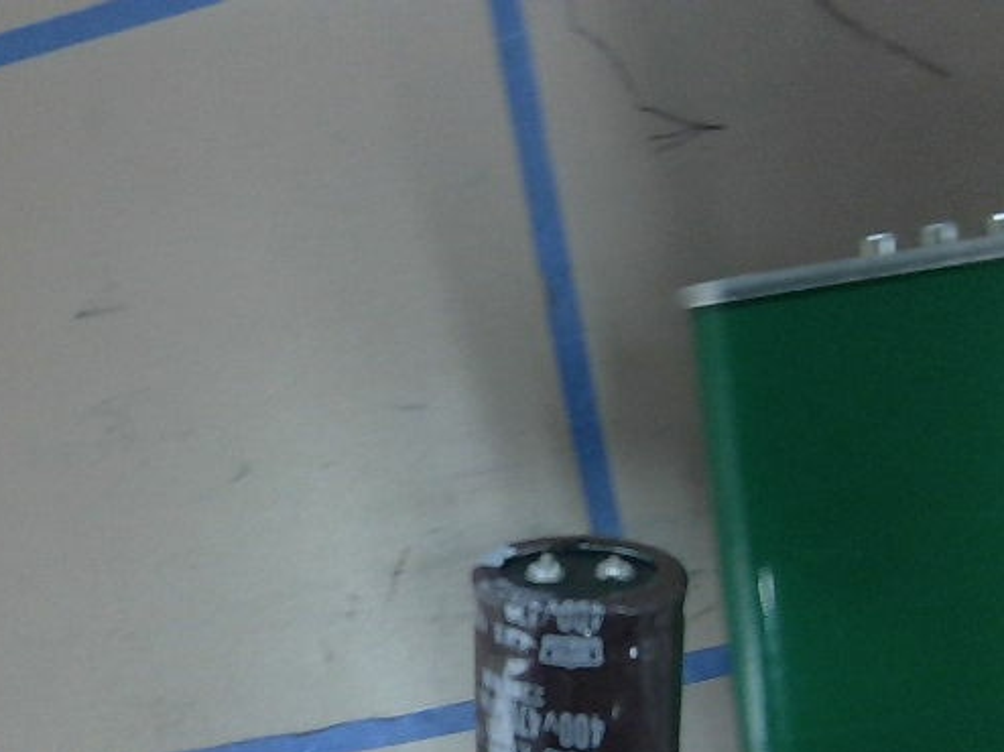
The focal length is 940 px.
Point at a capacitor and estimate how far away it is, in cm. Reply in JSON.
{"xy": [580, 614], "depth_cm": 12.5}
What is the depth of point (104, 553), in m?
0.318
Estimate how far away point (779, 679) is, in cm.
23.1
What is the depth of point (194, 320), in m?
0.305
